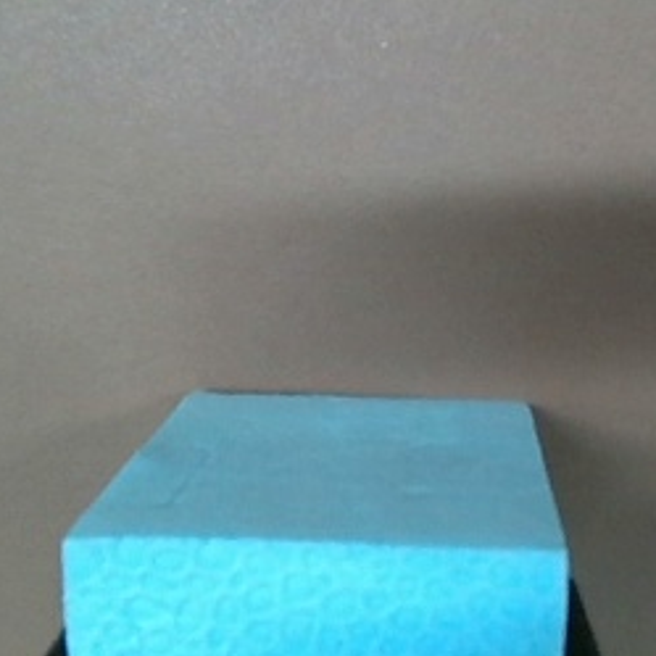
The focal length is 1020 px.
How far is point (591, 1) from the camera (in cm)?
16.3
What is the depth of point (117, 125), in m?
0.173
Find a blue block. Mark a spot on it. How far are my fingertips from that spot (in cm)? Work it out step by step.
Where the fingertips would meet: at (345, 625), depth ≈ 16.4 cm
Blue block: at (320, 580), depth ≈ 11.7 cm
Ahead = object depth − fingertip depth = 11.7 − 16.4 = -4.7 cm
Right of the fingertips ≈ 0.0 cm
Down from the fingertips ≈ -2.2 cm
Total distance = √(ahead² + right² + down²) = √((-4.7)² + 0.0² + (-2.2)²) = 5.2 cm
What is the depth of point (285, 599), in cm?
11.7
